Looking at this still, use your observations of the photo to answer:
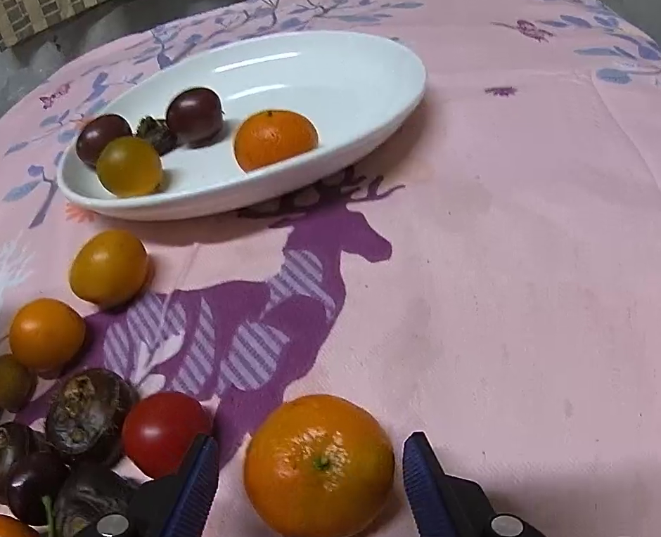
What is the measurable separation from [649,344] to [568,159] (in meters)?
0.119

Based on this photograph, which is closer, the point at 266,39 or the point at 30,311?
the point at 30,311

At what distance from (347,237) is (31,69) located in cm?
144.2

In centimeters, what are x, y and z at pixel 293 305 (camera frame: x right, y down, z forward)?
(-1.5, 1.5, 17.7)

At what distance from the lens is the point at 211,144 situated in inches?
10.95

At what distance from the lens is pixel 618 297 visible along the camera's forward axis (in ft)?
0.493

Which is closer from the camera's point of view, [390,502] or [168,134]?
[390,502]

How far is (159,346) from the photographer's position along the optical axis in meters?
0.174

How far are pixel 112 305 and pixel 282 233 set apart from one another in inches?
3.50

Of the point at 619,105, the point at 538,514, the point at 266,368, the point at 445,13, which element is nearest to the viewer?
the point at 538,514

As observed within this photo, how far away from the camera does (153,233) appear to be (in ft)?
0.743

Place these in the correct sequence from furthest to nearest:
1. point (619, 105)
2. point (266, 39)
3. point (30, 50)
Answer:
point (30, 50)
point (266, 39)
point (619, 105)

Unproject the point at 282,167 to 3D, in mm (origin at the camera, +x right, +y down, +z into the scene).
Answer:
(-21, -44, 185)

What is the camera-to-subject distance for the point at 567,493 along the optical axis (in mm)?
106

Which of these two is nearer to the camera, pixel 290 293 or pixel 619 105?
pixel 290 293

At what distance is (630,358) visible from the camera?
132mm

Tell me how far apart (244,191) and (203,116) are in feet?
0.339

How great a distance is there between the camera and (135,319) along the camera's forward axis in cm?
18.7

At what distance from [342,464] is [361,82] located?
275mm

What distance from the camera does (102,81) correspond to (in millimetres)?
461

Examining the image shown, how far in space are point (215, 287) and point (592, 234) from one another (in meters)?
0.175

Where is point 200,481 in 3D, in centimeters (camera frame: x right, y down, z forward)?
(-3.1, 5.0, 9.1)

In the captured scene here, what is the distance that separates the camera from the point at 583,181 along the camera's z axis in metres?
0.199
